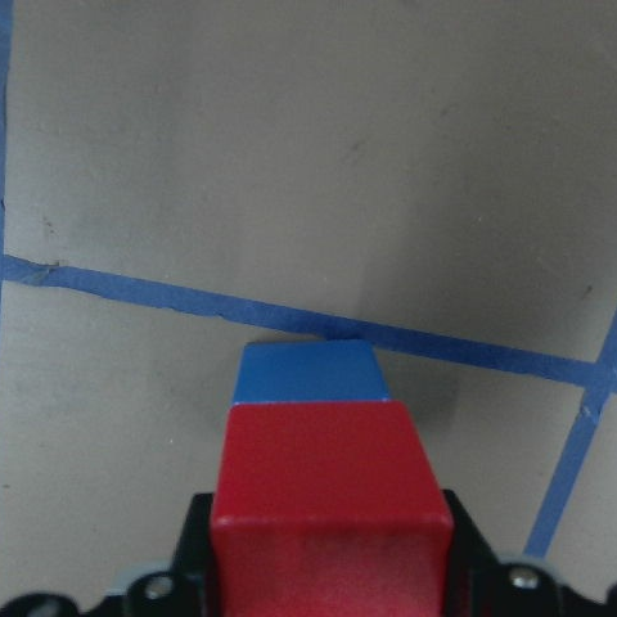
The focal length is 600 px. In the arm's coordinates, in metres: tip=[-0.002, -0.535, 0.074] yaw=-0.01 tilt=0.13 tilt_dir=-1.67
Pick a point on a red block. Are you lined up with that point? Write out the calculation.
Red block: pixel (333, 521)
Going straight down, the gripper lands at: (321, 523)
Error right in the image ≈ 0.001 m
Error up in the image ≈ 0.022 m
Image right, in the arm's axes = (cos(yaw), sin(yaw)) = (cos(-0.01), sin(-0.01)) = (1.000, -0.010)
Image up, in the arm's axes = (-sin(yaw), cos(yaw)) = (0.010, 1.000)
Move = error right × image right + error up × image up = 0.001 × (1.000, -0.010) + 0.022 × (0.010, 1.000) = (0.001, 0.022) m
Target = tip + move = (-0.002, -0.535) + (0.001, 0.022) = (-0.001, -0.513) m
Distance to move = √(0.001² + 0.022²) = 0.022 m
Lined up (within 0.02 m)? 0.022 ≥ 0.02, so no
